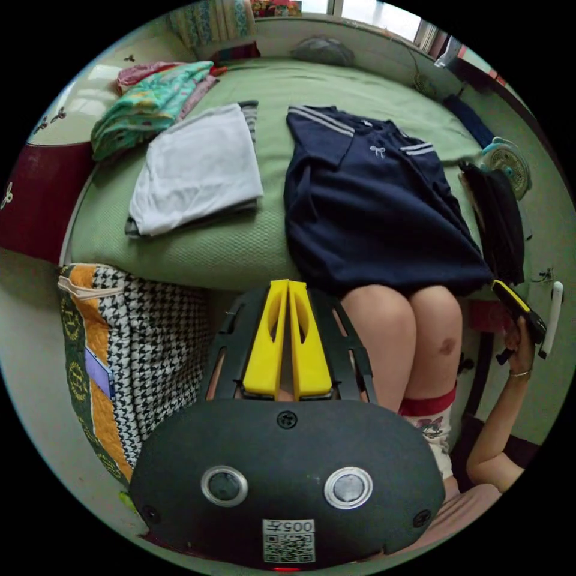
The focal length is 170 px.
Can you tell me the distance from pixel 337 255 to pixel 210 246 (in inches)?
9.77

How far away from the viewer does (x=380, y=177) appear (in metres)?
0.311

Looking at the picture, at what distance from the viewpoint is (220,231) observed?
0.305 meters

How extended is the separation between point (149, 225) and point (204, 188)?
138 millimetres

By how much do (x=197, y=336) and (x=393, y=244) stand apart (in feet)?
2.363

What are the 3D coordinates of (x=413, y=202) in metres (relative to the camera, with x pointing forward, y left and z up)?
(0.310, -0.300, 0.221)

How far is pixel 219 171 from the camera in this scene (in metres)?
0.288

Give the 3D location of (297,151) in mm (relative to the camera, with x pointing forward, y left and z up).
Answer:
(296, -15, 316)

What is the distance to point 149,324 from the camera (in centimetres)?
37.7

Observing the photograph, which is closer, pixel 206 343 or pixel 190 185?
pixel 190 185

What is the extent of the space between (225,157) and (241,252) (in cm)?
23.1

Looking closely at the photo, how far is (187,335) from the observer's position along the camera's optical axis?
540 millimetres

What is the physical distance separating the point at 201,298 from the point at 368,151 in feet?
2.607

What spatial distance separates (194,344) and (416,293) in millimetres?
733

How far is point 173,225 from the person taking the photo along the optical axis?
274 mm

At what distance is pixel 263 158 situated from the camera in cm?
30.6

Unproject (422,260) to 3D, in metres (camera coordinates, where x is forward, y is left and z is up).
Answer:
(0.303, -0.292, 0.074)

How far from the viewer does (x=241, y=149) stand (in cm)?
28.5

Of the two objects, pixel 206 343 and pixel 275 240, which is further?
pixel 206 343

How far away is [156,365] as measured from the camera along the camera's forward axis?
384 millimetres

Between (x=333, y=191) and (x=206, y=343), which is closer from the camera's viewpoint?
(x=333, y=191)
